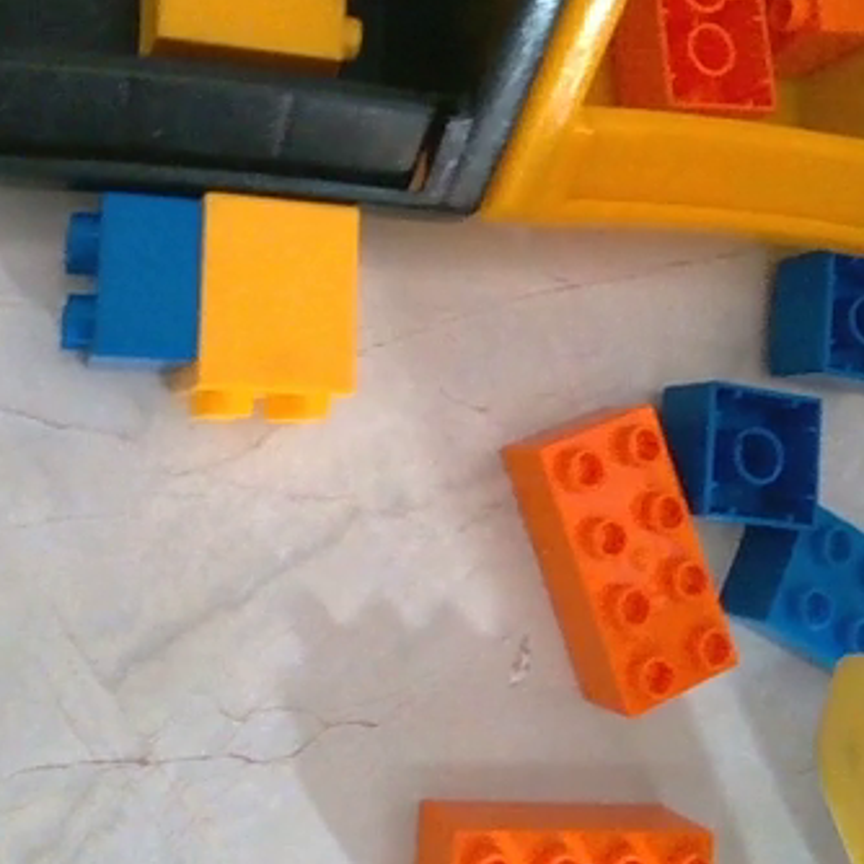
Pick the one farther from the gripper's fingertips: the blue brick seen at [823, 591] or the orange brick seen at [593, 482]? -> blue brick
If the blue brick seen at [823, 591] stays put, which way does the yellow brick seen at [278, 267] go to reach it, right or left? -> right
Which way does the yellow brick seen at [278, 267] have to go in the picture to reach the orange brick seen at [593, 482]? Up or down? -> down
